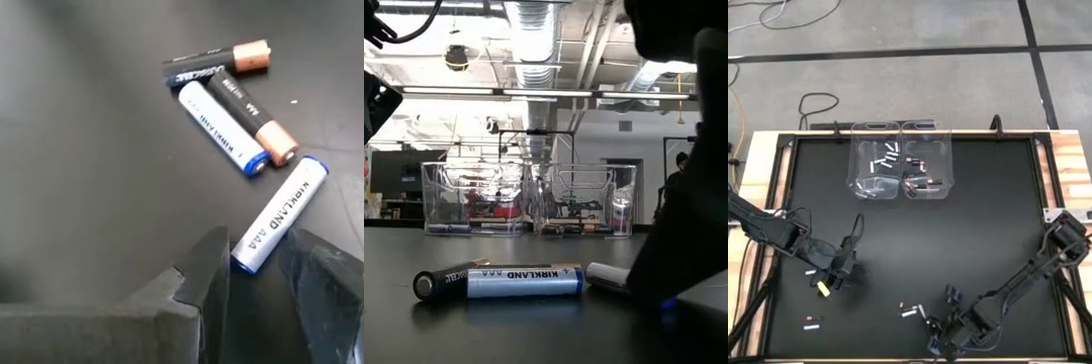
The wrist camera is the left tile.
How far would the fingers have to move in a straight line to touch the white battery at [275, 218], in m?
Close to 0.015 meters.
